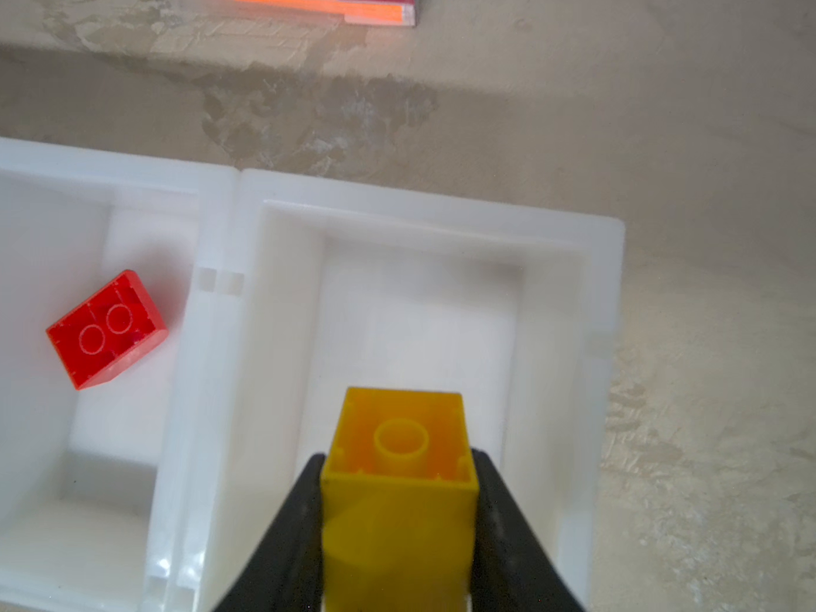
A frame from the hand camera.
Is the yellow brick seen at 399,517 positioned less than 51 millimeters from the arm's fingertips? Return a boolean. true
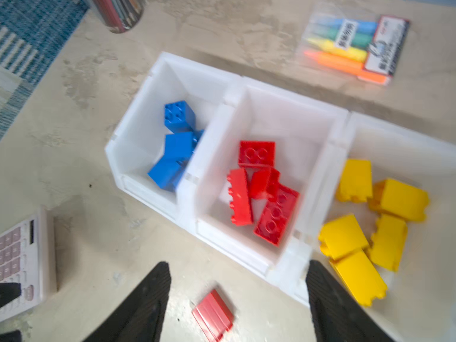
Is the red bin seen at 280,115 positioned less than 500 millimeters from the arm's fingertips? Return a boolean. true
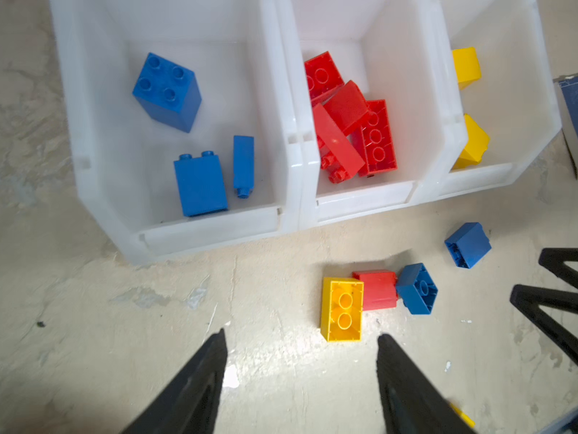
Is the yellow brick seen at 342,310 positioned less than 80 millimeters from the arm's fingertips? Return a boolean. false
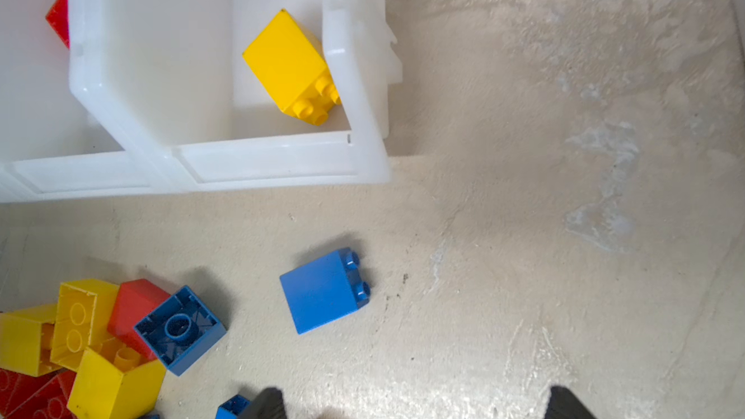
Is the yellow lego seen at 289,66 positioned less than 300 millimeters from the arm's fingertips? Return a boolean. true
